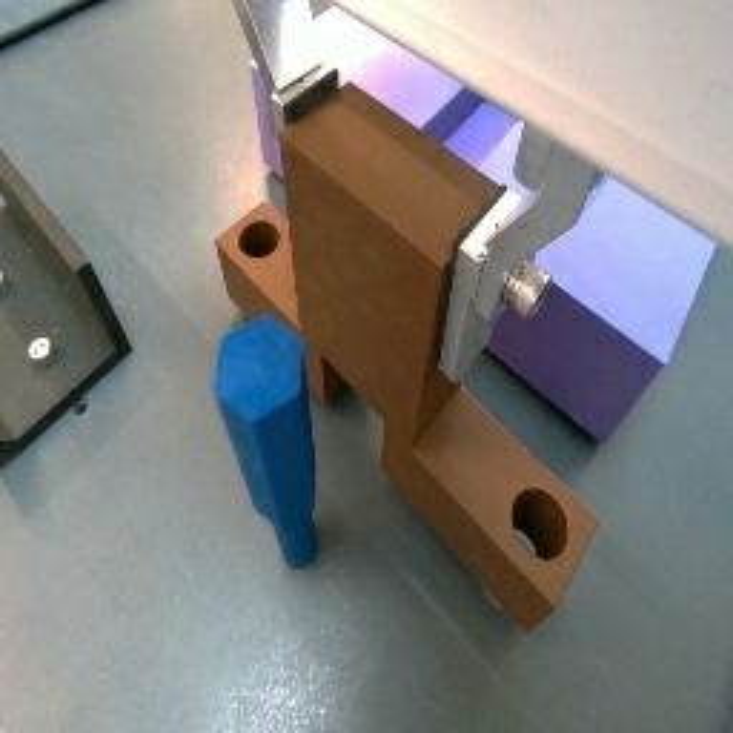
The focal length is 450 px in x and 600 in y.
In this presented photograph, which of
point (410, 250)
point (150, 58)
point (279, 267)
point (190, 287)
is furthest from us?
point (150, 58)

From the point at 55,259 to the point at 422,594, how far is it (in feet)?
0.648

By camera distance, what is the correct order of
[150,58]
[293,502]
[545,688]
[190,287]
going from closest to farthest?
[293,502]
[545,688]
[190,287]
[150,58]

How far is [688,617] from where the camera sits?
177 mm

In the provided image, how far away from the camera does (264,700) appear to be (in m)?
0.162

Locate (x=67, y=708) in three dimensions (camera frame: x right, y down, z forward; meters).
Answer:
(-0.105, 0.093, 0.159)

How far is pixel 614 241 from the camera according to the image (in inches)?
7.45

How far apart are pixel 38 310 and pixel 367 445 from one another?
17.8 centimetres

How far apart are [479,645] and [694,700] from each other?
7.9 cm

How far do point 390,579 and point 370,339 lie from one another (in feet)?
0.266

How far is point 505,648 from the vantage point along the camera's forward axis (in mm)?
171

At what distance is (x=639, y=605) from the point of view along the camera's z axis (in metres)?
0.178

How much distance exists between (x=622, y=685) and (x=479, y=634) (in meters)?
0.054

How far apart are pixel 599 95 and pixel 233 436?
0.092 metres

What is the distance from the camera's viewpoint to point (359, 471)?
0.660 feet

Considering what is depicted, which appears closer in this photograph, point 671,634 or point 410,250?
point 410,250

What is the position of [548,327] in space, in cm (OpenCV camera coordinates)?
(8.2, -1.2, 19.2)

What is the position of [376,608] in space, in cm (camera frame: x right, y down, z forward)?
(0.7, 7.2, 17.6)

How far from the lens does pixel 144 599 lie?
17.6cm

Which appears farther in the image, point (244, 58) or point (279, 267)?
point (244, 58)

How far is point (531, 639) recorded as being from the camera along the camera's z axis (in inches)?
6.79

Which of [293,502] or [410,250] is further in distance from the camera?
[293,502]

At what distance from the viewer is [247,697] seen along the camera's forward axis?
162mm
